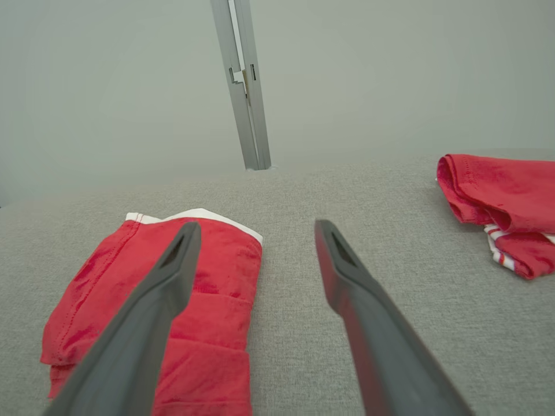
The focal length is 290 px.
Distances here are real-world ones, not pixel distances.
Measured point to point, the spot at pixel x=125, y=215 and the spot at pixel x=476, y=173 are 43.7cm apart.
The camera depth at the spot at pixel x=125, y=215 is 39.1cm.
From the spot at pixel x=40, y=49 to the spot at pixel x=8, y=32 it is 9.3cm.
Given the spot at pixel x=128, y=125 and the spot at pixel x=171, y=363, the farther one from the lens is the spot at pixel x=128, y=125.
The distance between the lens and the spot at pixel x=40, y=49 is 65.5cm.
